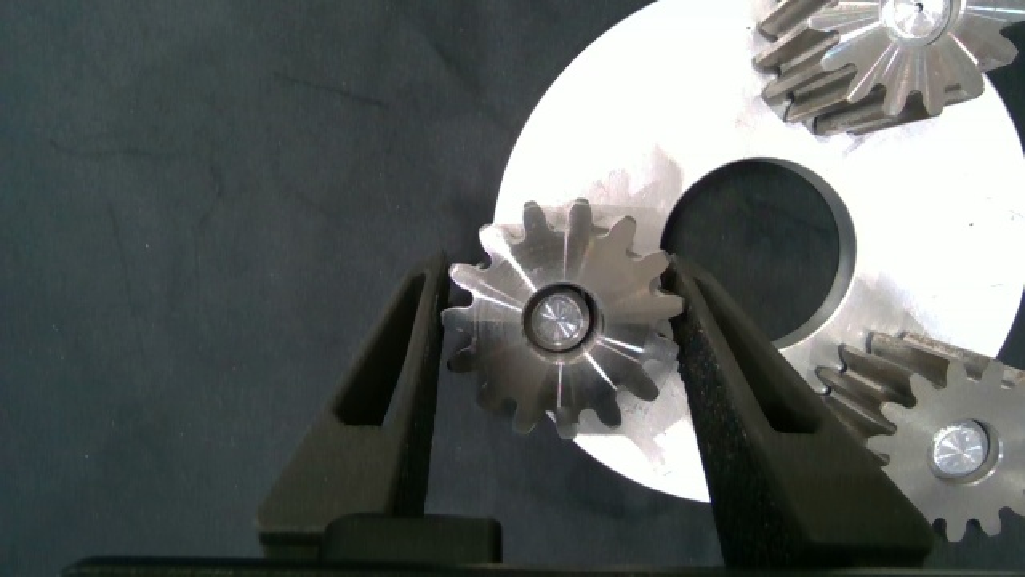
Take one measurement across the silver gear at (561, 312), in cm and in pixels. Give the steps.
Real size ≈ 4.3 cm
Endpoints: (550, 411), (575, 200)
Apparent size = √((575 − 550)² + (411 − 200)²) = 212 px
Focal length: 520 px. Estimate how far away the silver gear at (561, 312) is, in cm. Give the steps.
Depth = focal length × real size / apparent size = 520 × 4.3 / 212 = 10.5 cm
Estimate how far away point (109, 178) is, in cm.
14.4
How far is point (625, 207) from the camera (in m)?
0.135
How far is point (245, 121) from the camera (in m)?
0.141
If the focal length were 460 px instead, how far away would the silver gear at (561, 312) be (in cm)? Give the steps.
Depth = focal length × real size / apparent size = 460 × 4.3 / 212 = 9.3 cm
